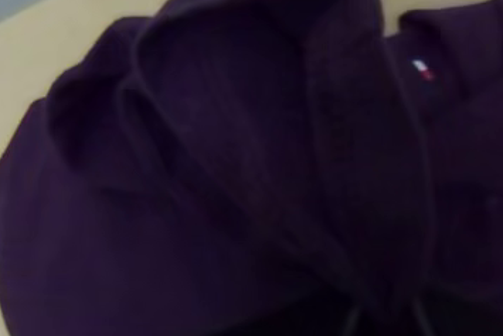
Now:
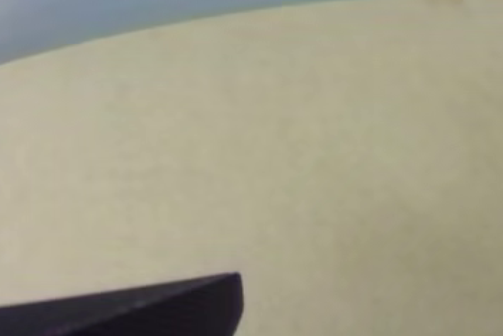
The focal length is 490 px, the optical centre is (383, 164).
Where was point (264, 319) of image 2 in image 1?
out of view
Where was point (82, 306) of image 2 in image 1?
on the gripper
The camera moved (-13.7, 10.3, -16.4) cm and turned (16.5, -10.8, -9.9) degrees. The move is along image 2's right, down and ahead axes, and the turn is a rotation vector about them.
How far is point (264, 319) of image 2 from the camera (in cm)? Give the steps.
In image 1: out of view, so can't triangulate
Estimated depth ≈ 26.3 cm
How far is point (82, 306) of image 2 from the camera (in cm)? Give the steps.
In image 1: it moves with the camera, so can't triangulate
Estimated depth ≈ 6.1 cm
